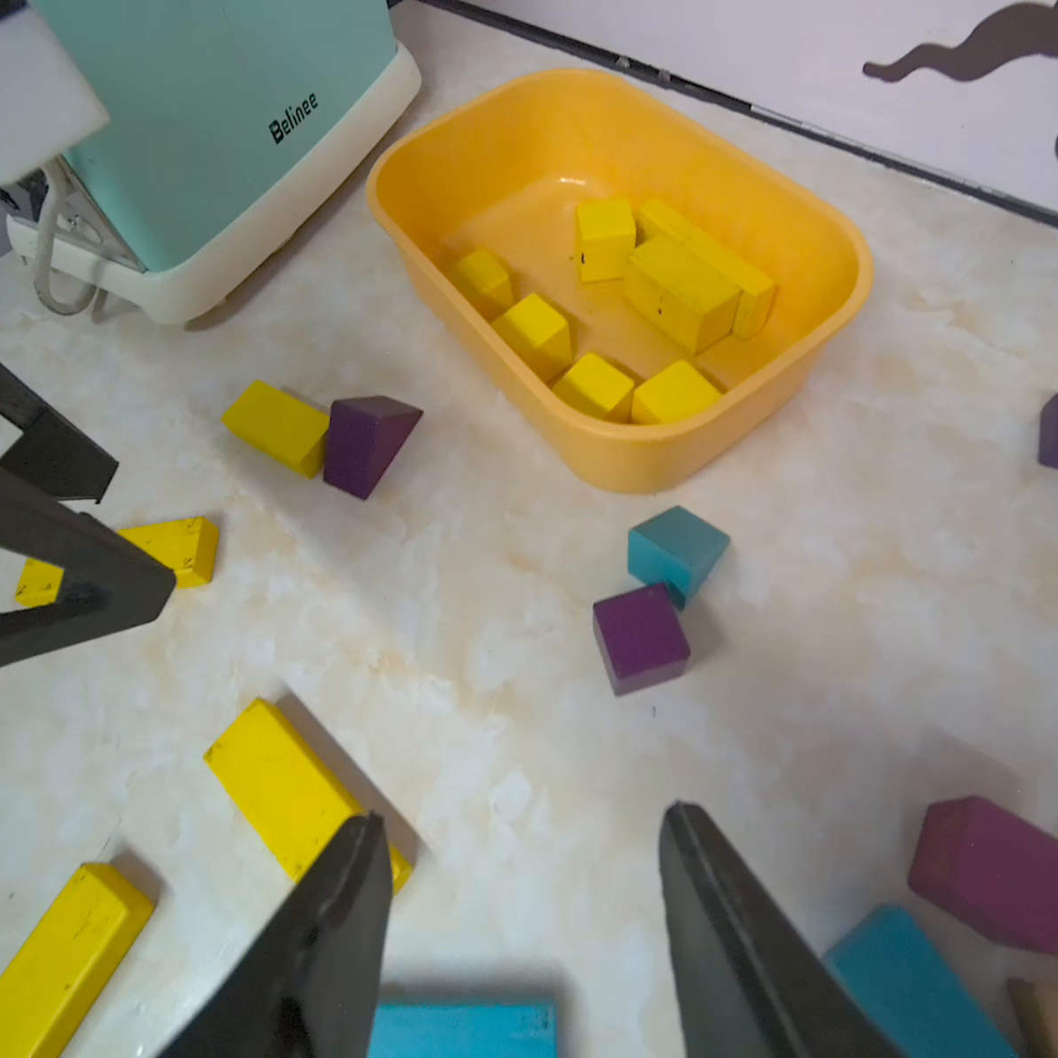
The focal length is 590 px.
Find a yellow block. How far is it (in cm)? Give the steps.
Position in the image: (25, 1023)
Edge pixels: (17, 953), (91, 1005)
Size in the image = sqrt((91 - 17)**2 + (1005 - 953)**2) = 90 px
Actual size ~ 3.2 cm
Distance = focal length * actual size / size in the image = 590 * 3.2 / 90 = 21.0 cm
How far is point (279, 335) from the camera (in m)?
0.369
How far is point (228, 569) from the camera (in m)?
0.295
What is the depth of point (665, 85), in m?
0.480
